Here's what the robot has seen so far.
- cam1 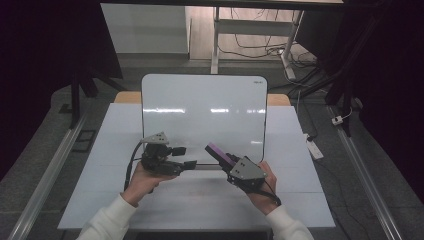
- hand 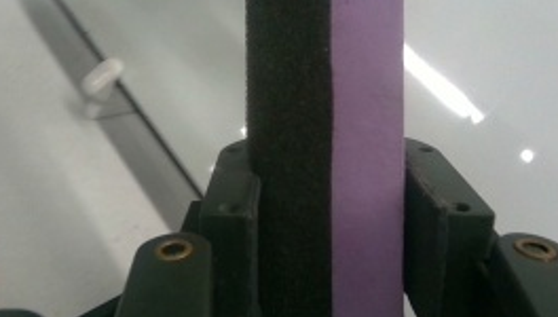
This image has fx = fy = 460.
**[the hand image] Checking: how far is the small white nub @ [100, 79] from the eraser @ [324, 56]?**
Somewhere around 180 mm.

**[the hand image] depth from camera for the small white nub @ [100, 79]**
233 mm or so.

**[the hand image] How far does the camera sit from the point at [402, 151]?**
Its depth is about 87 mm.

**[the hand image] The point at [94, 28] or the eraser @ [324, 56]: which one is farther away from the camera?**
The point at [94, 28] is more distant.

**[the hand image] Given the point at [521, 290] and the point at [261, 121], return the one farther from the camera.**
The point at [261, 121] is further.

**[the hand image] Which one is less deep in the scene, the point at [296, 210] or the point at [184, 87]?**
That's the point at [296, 210].

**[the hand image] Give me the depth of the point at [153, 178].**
Estimated at 239 mm.

